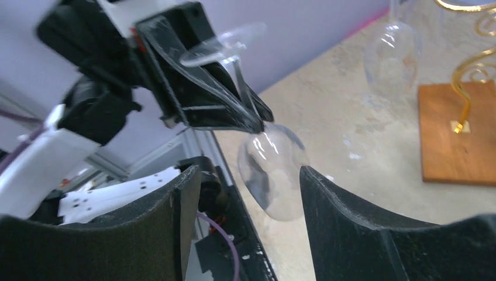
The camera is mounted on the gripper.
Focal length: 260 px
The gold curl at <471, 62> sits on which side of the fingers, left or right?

right

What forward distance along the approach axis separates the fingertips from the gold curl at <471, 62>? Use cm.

21.7 cm

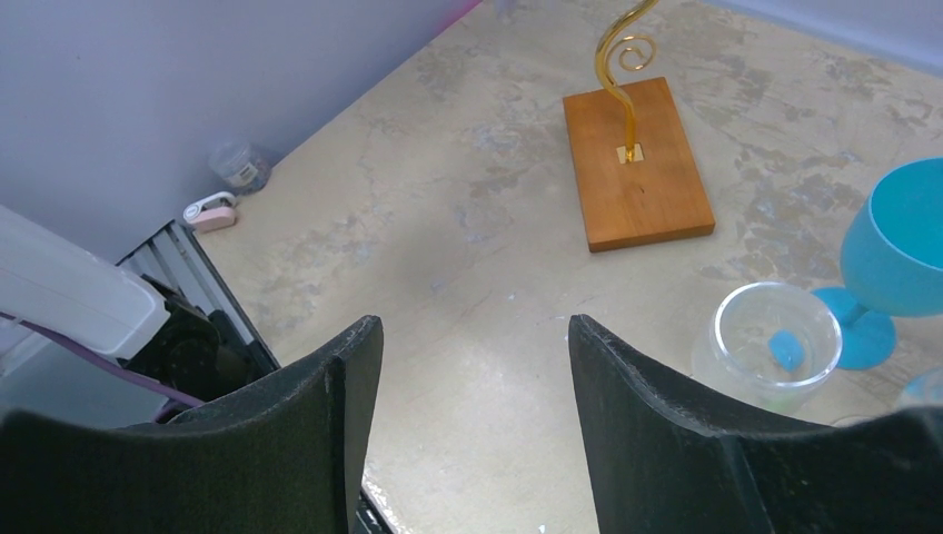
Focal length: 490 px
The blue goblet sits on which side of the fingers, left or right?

right

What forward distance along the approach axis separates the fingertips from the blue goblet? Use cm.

9.4 cm

